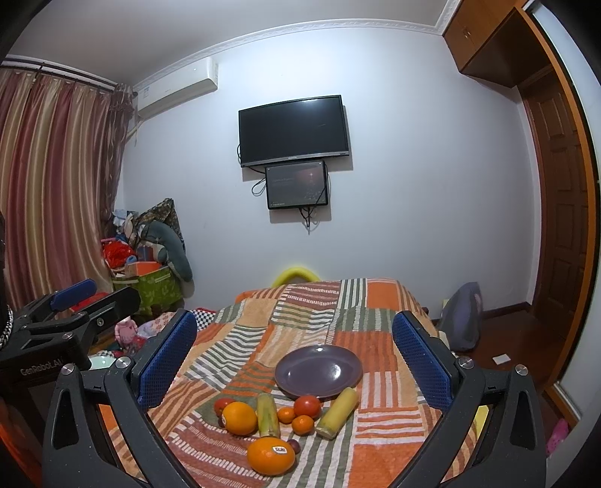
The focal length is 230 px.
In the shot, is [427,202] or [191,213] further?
[191,213]

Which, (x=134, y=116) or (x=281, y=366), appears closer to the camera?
(x=281, y=366)

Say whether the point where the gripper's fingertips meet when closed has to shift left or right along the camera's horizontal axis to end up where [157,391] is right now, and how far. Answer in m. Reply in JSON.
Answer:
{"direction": "left", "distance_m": 0.055}

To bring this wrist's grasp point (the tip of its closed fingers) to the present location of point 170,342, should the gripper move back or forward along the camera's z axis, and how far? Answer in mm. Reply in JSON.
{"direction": "back", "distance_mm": 45}

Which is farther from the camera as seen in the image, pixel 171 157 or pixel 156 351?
pixel 171 157

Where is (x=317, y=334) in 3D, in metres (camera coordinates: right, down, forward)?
(0.069, 0.247, 0.638)

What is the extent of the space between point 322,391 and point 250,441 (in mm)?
176

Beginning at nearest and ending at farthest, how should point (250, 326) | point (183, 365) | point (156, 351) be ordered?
point (156, 351) → point (183, 365) → point (250, 326)

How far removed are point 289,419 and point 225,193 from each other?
1545mm

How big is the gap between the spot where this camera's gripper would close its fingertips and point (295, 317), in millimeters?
625

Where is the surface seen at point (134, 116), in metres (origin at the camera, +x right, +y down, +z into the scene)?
(-1.618, -1.346, 1.667)

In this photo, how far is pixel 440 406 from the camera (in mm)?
60

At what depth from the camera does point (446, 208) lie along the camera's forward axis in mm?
1340

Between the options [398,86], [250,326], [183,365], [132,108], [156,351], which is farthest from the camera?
[132,108]

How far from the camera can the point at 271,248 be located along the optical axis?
5.321ft

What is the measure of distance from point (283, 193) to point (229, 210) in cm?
44.5

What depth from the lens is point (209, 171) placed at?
5.287 ft

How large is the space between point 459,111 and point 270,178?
1539 millimetres

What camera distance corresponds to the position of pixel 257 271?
1670 mm

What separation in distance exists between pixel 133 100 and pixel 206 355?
2.562 m

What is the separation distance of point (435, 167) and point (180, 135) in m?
1.979

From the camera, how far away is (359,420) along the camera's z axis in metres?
0.313

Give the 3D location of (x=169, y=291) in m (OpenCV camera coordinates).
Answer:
(-0.959, 0.327, 1.595)

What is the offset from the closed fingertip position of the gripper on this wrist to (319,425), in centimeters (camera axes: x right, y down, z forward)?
(4.0, 24.8, 16.5)

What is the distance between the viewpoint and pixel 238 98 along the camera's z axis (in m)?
1.473

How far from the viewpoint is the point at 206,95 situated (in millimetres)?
1509

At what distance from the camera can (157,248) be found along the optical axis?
5.132 ft
